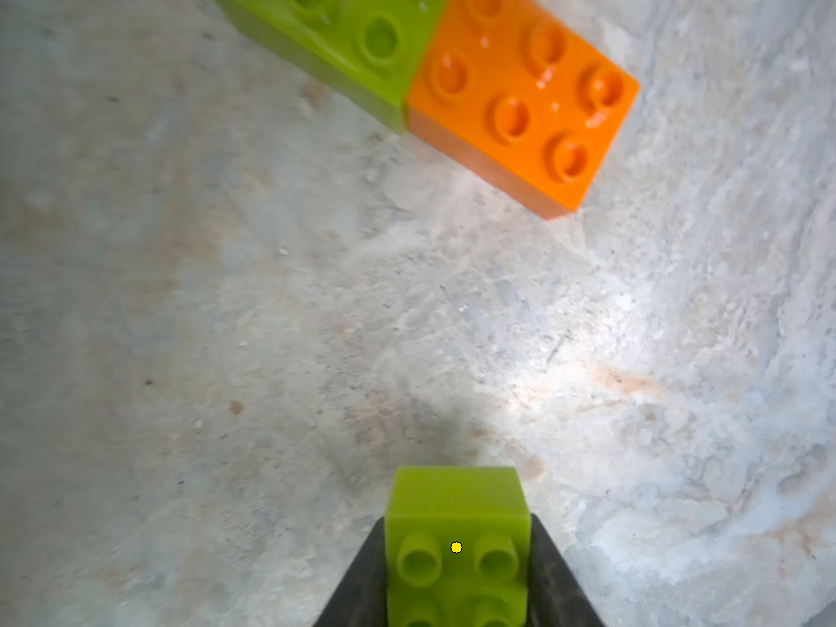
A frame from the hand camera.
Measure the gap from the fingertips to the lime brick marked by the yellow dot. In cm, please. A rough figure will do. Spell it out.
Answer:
two centimetres
